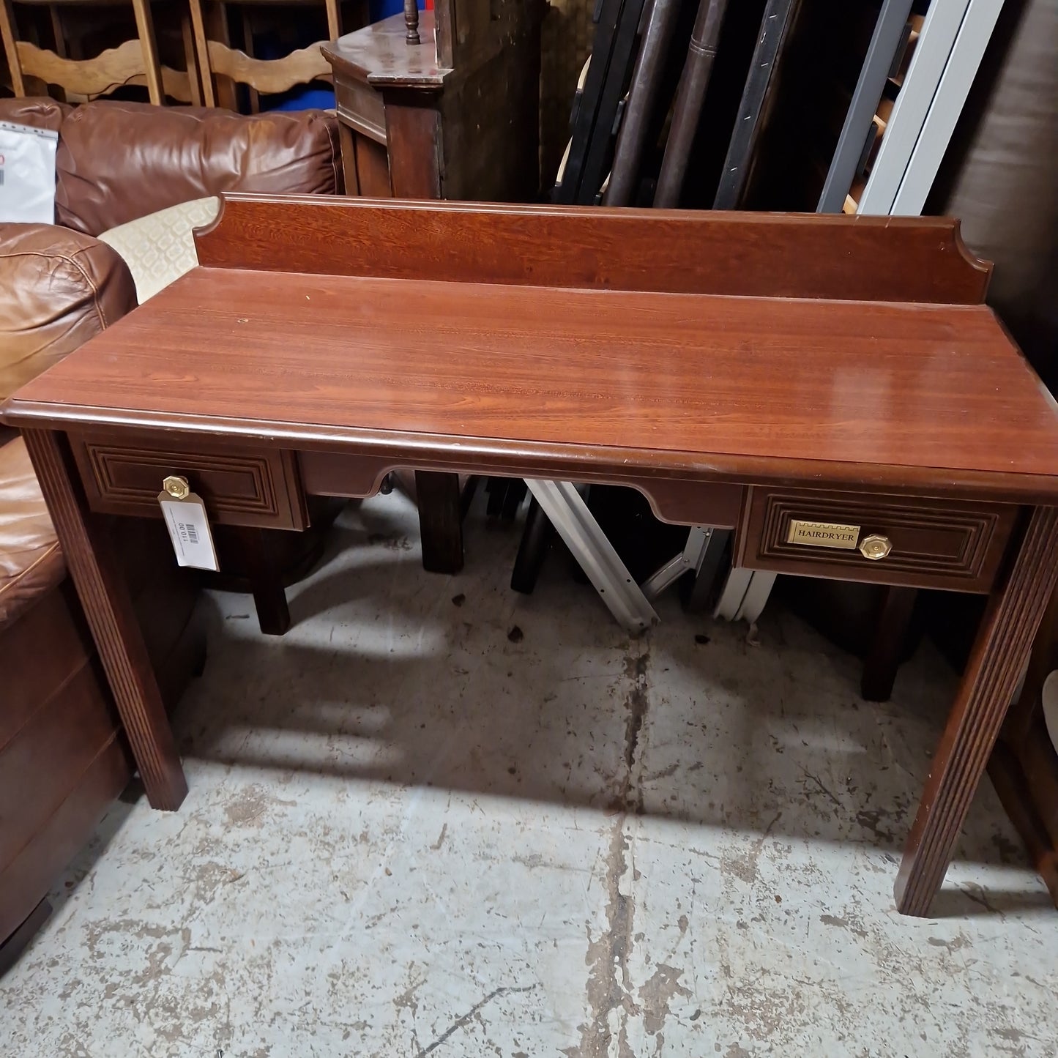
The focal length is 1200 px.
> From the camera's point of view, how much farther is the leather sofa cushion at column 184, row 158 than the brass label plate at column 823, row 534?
The leather sofa cushion at column 184, row 158 sits 85 cm further back.
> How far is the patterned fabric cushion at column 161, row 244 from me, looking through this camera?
Depth: 200 cm.
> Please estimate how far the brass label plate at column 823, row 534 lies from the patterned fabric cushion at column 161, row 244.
Approximately 126 cm.
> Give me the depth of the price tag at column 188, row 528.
143 cm.
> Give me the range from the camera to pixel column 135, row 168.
Roughly 220 cm from the viewpoint.
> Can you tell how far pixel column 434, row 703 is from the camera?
I'd estimate 190 cm.
